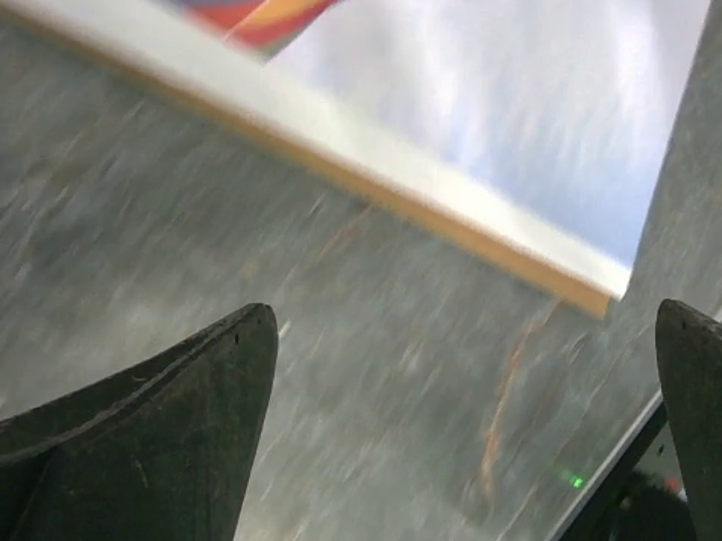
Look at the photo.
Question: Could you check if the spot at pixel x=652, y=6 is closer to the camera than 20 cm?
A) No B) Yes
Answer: A

